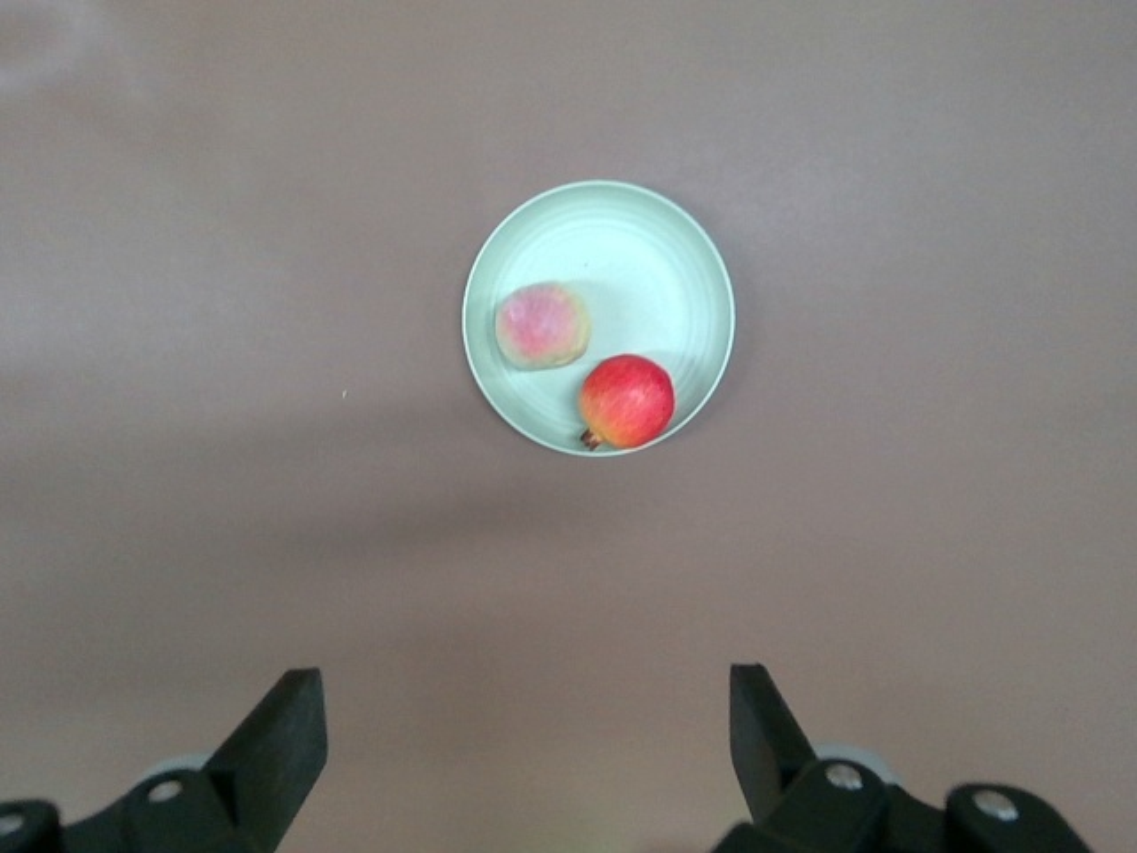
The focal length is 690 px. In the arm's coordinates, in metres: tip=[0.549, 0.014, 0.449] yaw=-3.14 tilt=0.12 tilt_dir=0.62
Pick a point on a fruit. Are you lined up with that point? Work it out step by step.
Fruit: pixel (626, 400)
Going straight down, the gripper lands at: (602, 415)
Gap right in the picture ≈ 0.019 m
Gap up in the picture ≈ 0.012 m
Picture right, in the arm's axes = (cos(yaw), sin(yaw)) = (cos(-3.14), sin(-3.14)) = (-1.000, -0.002)
Picture up, in the arm's axes = (-sin(yaw), cos(yaw)) = (0.002, -1.000)
Move = gap right × picture right + gap up × picture up = 0.019 × (-1.000, -0.002) + 0.012 × (0.002, -1.000) = (-0.019, -0.012) m
Target = tip + move = (0.549, 0.014) + (-0.019, -0.012) = (0.530, 0.002) m
Length of the move = √((-0.019)² + (-0.012)²) = 0.022 m
Lined up (within 0.02 m)? 0.022 ≥ 0.02, so no
